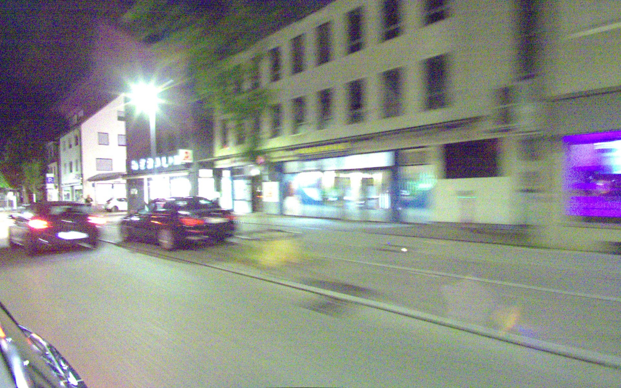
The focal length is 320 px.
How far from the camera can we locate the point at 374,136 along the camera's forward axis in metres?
11.7

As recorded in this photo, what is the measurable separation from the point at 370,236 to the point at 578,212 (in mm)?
5099

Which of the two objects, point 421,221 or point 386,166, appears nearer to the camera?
point 421,221

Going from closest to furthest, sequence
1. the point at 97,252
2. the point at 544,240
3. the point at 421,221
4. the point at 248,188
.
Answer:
the point at 544,240 < the point at 97,252 < the point at 421,221 < the point at 248,188

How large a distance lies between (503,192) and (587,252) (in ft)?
12.3

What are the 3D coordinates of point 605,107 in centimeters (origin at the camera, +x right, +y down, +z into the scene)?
(579, -161, 623)

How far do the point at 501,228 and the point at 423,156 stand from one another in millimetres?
3629

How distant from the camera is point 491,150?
1031 cm

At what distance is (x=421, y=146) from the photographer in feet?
39.2

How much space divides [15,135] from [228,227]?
3502 cm

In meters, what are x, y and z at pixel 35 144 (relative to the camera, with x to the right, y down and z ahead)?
(-27.05, -4.76, 32.29)

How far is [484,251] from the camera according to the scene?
23.9ft

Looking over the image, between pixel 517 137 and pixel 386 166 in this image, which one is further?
pixel 386 166

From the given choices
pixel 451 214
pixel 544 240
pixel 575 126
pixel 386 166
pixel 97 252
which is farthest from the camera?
pixel 386 166

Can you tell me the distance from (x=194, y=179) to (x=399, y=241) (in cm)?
1572

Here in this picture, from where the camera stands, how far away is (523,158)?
9.93 metres

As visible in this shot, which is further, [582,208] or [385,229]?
[385,229]

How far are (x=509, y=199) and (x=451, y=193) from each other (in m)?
1.76

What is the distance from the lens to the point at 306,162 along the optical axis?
14311 mm

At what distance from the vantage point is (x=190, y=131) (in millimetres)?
21171

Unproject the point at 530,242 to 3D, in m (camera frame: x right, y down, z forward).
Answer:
(5.54, 1.19, 7.93)

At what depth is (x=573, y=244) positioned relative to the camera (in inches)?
271

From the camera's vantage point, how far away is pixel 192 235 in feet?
26.7
